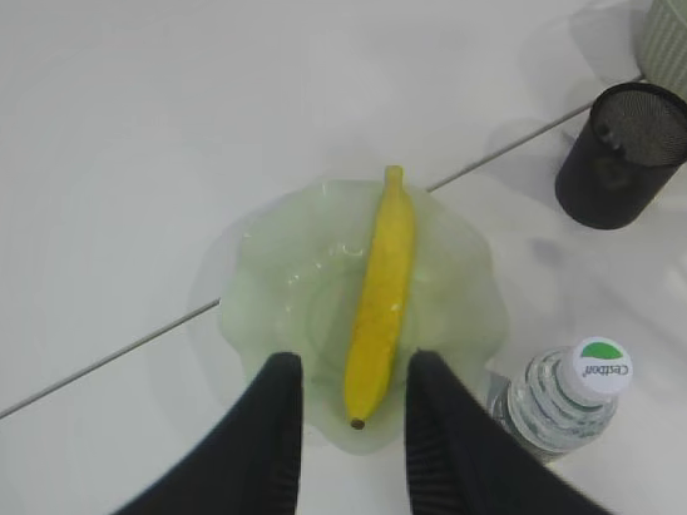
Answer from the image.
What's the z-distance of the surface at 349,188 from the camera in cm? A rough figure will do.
About 52 cm.
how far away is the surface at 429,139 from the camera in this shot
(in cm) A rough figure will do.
That's 60 cm.
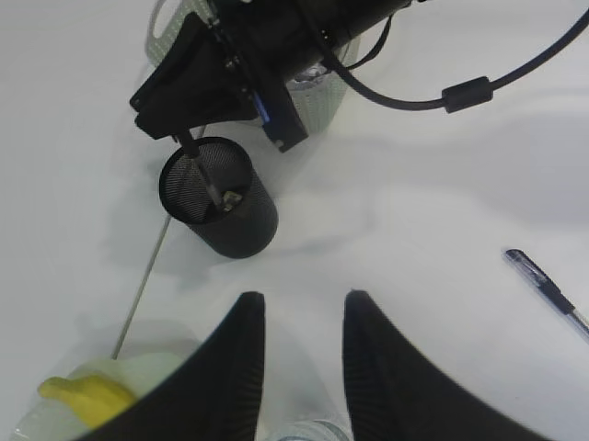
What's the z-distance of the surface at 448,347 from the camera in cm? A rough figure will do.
About 39 cm.
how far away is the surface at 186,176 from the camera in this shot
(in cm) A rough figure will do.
That's 41 cm.
